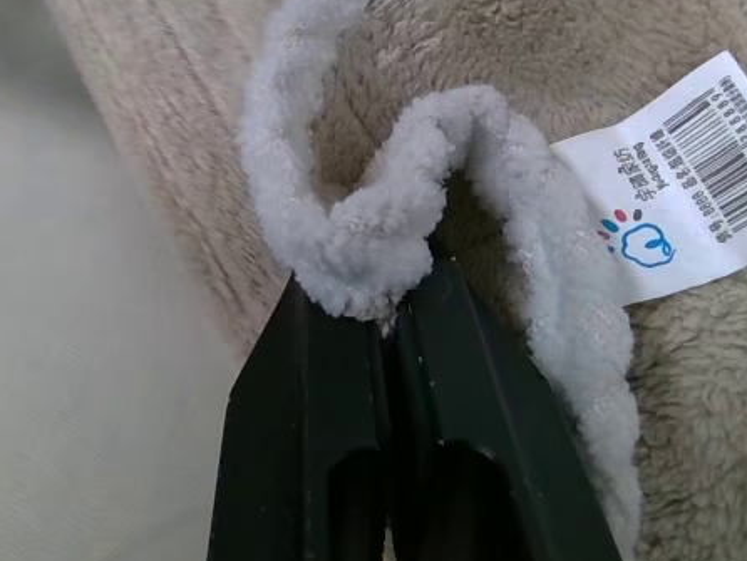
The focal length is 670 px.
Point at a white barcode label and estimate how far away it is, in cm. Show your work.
Location: (702, 168)
Edge pixels: (652, 101), (739, 269)
Size in the image = sqrt((739 - 652)^2 + (269 - 101)^2) = 189 px
Physical size: about 2.7 cm
Distance from the camera = focal length * physical size / size in the image = 670 * 2.7 / 189 = 9.6 cm
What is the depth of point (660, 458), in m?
0.077
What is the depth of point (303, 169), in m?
0.075
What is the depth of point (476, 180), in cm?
8.1
